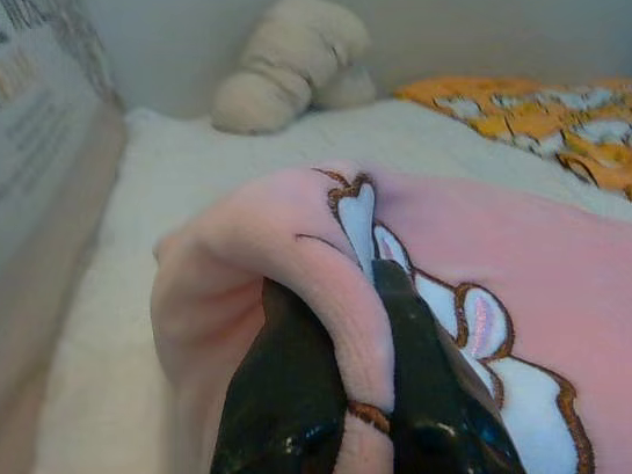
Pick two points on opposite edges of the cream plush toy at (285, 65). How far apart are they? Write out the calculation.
True size ≈ 24.3 cm
Edge pixels: (269, 9), (300, 112)
Apparent size = sqrt((300 - 269)^2 + (112 - 9)^2) = 108 px
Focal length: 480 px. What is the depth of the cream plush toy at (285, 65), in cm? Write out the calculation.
Depth = focal length * true size / apparent size = 480 * 24.3 / 108 = 108.0 cm
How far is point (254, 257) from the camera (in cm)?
7.7
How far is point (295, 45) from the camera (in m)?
1.056
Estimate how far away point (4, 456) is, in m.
0.339
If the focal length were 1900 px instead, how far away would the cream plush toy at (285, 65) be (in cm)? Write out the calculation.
Depth = focal length * true size / apparent size = 1900 * 24.3 / 108 = 427.5 cm
